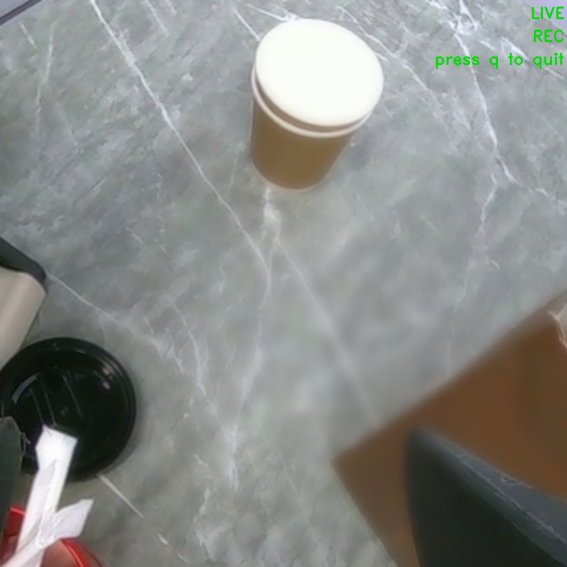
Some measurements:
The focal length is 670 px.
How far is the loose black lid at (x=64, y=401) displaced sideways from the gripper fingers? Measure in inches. Left 4.3 in.
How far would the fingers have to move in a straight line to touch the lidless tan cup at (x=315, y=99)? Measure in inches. 13.9 in.
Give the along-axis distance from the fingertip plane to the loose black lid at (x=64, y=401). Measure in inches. 6.8 in.
